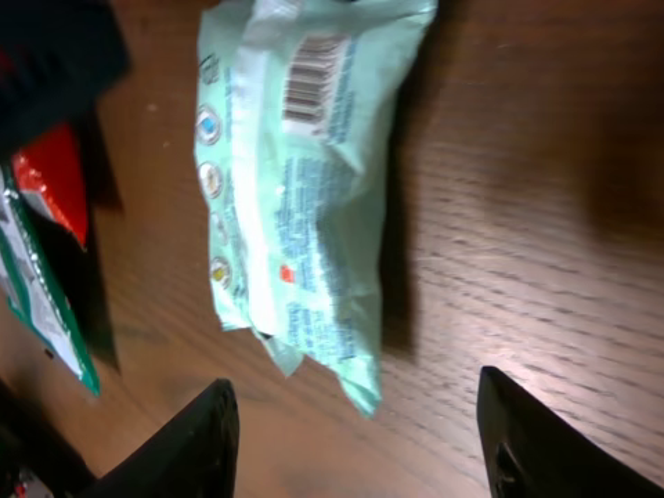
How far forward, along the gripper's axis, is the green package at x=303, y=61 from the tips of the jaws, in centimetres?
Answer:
5.6 cm
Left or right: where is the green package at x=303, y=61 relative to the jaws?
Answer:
Left
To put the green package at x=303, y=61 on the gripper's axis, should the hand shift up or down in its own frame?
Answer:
Up
